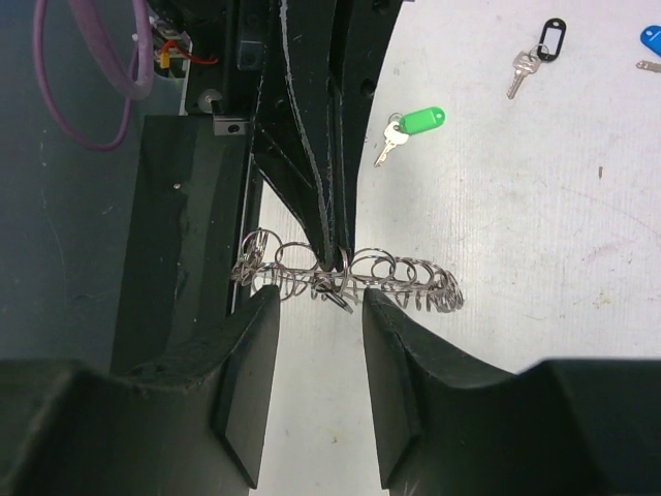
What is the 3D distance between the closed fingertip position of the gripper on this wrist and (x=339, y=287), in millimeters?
42

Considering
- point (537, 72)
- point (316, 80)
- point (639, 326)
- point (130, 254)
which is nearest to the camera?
point (316, 80)

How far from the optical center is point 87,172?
50.2 centimetres

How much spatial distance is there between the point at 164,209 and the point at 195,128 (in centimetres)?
10.2

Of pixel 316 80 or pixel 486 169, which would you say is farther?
pixel 486 169

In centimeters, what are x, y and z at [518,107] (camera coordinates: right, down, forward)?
(19.8, -14.4, 41.9)

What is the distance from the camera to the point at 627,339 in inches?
14.78

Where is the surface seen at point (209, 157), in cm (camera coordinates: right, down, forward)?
(-13.9, -10.3, 47.2)

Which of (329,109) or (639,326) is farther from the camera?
(639,326)

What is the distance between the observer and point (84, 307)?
18.88 inches

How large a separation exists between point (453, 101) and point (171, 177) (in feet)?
1.080

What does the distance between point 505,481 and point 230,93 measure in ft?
0.657

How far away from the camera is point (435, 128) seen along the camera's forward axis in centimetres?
43.2

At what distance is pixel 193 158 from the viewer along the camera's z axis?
0.475 meters

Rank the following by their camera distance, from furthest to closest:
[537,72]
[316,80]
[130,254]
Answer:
[130,254], [537,72], [316,80]

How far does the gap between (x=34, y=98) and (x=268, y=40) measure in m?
0.525

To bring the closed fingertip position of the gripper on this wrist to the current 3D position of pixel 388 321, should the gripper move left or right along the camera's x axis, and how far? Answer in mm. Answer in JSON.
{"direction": "right", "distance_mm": 19}

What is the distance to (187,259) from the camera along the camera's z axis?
462 millimetres

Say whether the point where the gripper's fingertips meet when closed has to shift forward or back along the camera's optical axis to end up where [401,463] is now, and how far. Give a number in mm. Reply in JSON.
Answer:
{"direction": "back", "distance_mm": 74}

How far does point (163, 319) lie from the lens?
45.9 cm

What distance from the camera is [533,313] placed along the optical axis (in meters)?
0.393

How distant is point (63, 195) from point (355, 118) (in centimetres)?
47.5

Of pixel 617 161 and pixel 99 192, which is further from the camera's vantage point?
pixel 99 192

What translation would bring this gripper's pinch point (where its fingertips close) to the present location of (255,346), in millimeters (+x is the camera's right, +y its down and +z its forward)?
(-15, 6, -51)

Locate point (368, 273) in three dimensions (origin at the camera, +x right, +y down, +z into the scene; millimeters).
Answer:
(42, 28, 428)

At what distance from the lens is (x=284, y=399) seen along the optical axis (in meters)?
0.425

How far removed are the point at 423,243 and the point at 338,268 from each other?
0.248 meters
